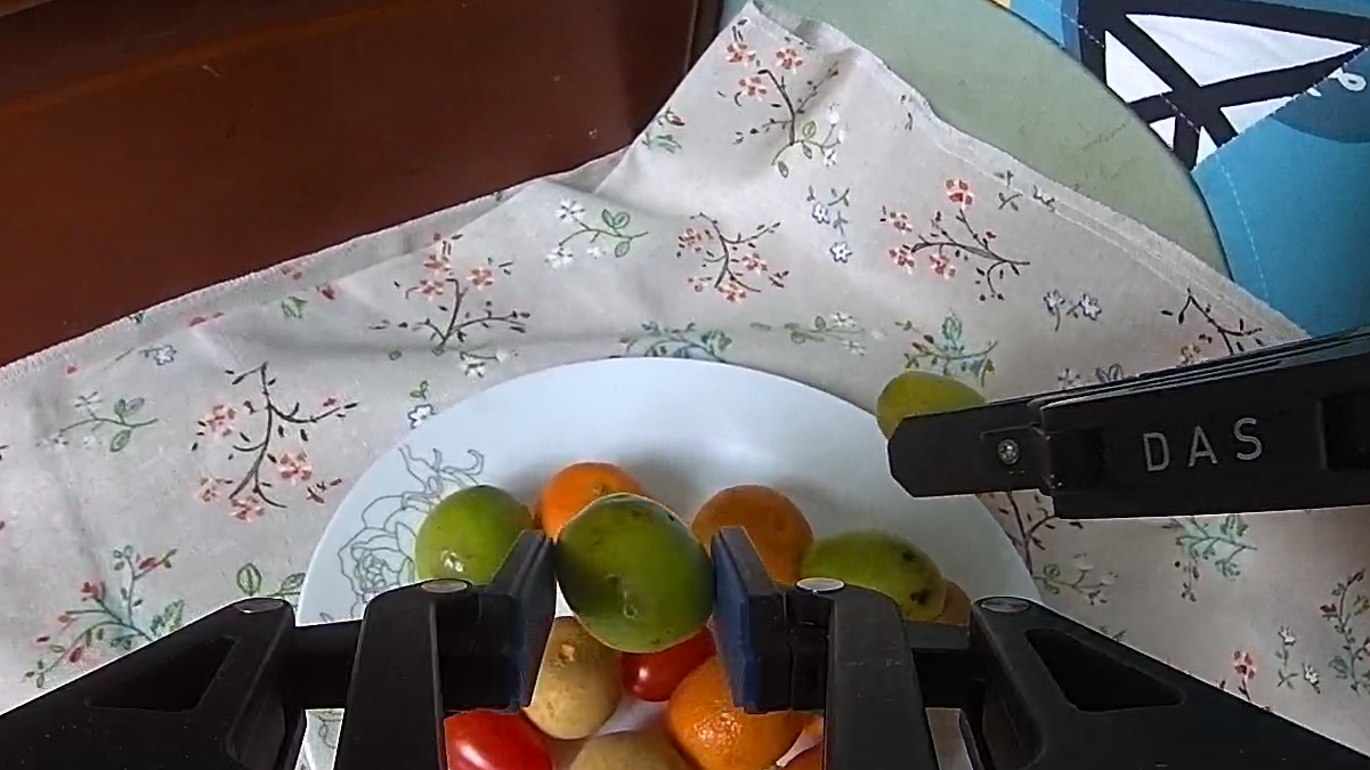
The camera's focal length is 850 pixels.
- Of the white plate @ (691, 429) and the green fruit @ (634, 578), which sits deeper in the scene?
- Depth comparison of the white plate @ (691, 429) and the green fruit @ (634, 578): the farther is the white plate.
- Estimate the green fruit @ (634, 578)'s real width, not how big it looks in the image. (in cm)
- The true width of the green fruit @ (634, 578) is 2.5 cm.
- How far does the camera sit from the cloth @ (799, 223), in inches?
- Measured from the camera, the cloth @ (799, 223) is 14.4 in away.
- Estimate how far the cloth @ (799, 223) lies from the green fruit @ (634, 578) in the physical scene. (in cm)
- From the green fruit @ (634, 578) to the cloth @ (799, 223) it is 25.4 cm.
